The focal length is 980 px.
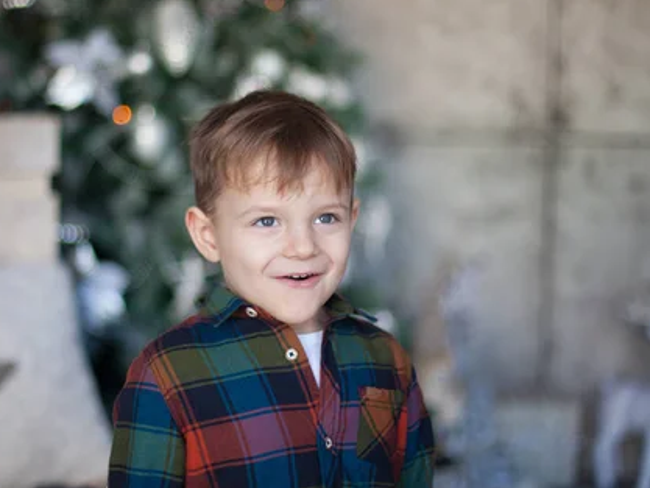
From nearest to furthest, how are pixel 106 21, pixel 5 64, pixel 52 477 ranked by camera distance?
1. pixel 52 477
2. pixel 106 21
3. pixel 5 64

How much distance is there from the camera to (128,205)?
2632mm

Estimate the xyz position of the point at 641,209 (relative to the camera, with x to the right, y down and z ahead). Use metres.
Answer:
(1.15, -0.13, 3.63)

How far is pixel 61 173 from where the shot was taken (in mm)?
2705

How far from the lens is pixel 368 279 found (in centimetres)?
319

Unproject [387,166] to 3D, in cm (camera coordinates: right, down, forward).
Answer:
(23, -28, 358)

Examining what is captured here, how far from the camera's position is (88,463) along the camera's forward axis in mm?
1966

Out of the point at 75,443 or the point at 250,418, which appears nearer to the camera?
the point at 250,418

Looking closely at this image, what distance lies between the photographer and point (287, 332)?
1241 millimetres

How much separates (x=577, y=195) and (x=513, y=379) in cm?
72

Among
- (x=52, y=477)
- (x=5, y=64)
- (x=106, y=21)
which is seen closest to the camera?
(x=52, y=477)

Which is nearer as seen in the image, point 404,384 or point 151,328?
point 404,384

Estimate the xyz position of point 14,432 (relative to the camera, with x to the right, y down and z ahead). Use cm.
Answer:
(-61, 37, 190)

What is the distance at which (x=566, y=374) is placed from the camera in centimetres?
368

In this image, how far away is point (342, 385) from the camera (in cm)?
124

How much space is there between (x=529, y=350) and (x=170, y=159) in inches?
67.4

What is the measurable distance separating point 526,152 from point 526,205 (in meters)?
0.19

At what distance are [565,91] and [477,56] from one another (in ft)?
1.11

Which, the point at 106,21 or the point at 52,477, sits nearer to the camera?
the point at 52,477

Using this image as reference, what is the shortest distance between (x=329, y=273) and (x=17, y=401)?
98 cm

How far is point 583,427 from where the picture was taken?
365 centimetres

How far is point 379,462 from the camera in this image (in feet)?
4.07

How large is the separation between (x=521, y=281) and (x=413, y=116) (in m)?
0.73
